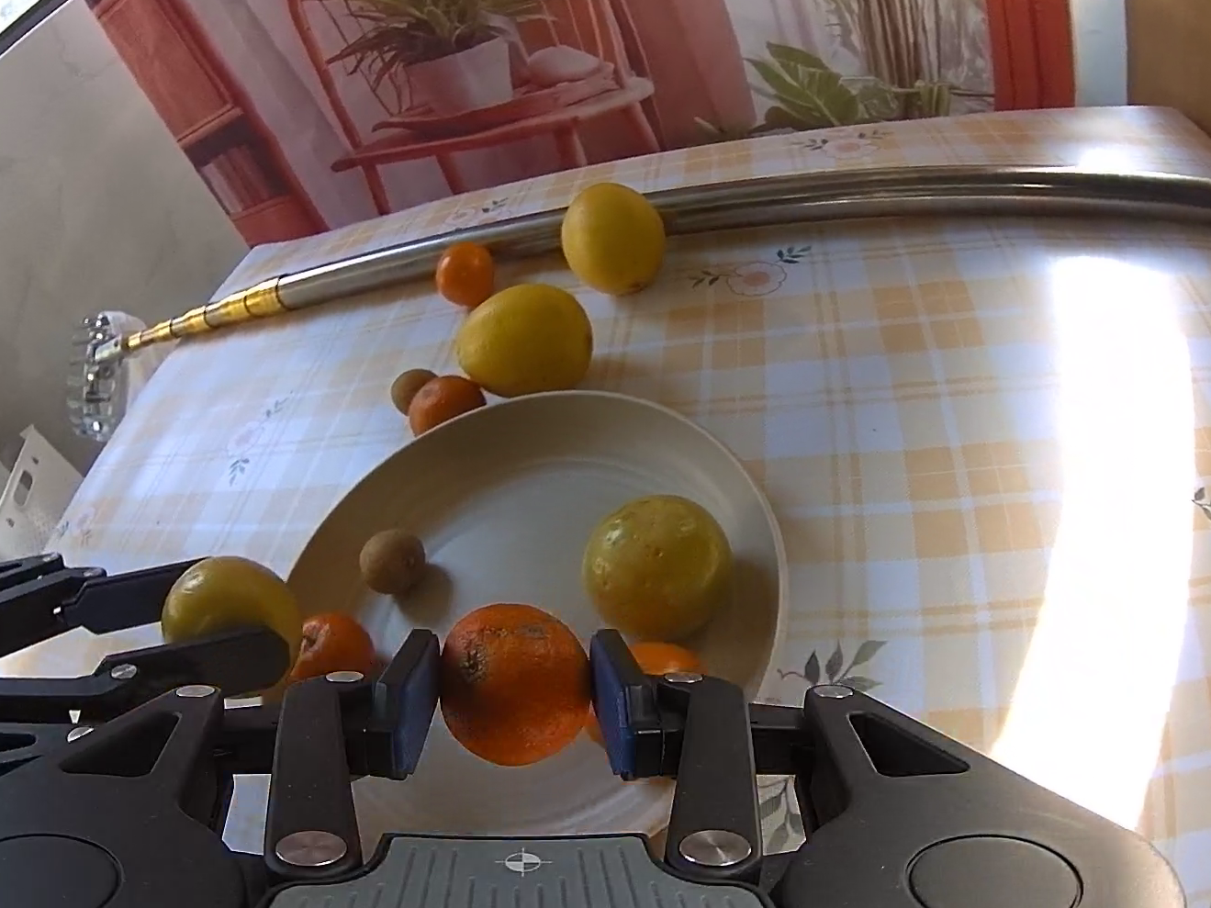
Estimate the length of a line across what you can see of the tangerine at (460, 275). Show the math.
Actual size: about 3.5 cm
Opposite edges: (435, 275), (494, 275)
Size in pixels = 494 - 435 = 59 px
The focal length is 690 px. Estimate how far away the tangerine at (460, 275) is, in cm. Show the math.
Distance from the camera = focal length * actual size / size in pixels = 690 * 3.5 / 59 = 40.9 cm
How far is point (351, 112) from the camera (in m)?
0.811
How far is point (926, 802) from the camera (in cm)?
5.7
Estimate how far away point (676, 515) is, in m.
0.205
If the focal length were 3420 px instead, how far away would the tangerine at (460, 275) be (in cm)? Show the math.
Distance from the camera = focal length * actual size / size in pixels = 3420 * 3.5 / 59 = 202.9 cm
